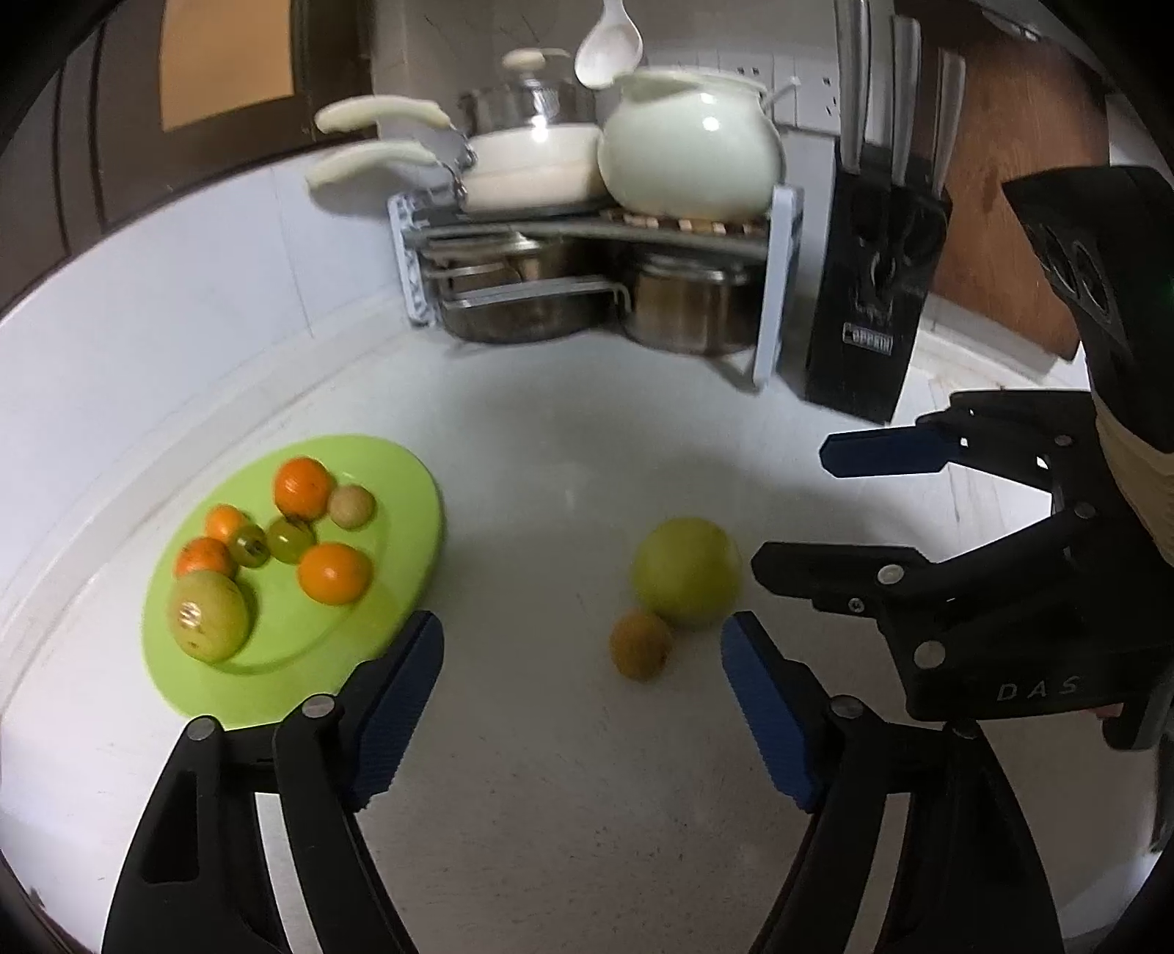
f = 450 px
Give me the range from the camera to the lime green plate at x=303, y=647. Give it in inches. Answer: 7.3 inches
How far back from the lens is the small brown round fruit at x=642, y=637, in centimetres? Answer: 17.2 centimetres
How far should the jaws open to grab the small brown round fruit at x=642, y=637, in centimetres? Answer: 2.5 centimetres
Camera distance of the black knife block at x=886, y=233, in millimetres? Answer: 212 millimetres
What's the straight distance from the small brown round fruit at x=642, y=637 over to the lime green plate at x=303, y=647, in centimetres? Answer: 16.4 centimetres
